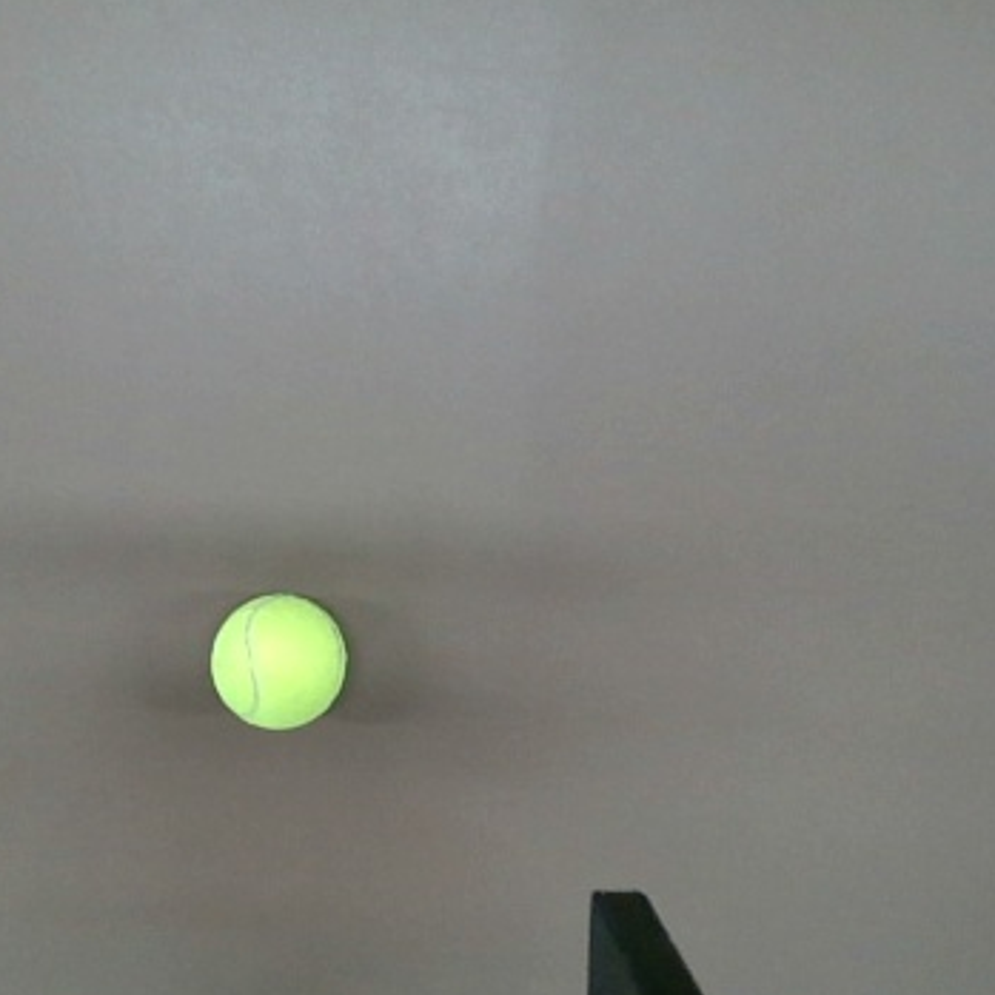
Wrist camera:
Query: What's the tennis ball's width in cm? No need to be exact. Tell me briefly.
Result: Somewhere near 7 centimeters.
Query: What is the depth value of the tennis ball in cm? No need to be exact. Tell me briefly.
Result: 50 centimeters or so.
